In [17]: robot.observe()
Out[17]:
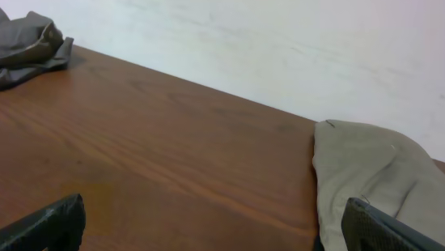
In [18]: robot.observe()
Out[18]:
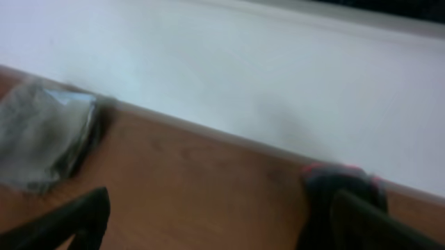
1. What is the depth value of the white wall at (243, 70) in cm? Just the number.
49.5
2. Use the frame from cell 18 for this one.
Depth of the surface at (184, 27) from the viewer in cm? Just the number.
47.1
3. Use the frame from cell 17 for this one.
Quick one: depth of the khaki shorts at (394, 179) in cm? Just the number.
37.2
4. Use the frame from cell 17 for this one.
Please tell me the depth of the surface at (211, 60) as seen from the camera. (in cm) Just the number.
61.1
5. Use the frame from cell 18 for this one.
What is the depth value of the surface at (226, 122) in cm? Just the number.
62.5
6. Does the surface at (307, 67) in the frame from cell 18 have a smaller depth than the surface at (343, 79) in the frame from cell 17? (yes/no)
Yes.
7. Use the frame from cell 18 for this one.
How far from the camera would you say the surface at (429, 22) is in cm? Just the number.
35.9
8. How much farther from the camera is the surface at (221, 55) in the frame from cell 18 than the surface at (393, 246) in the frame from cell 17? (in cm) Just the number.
41.7
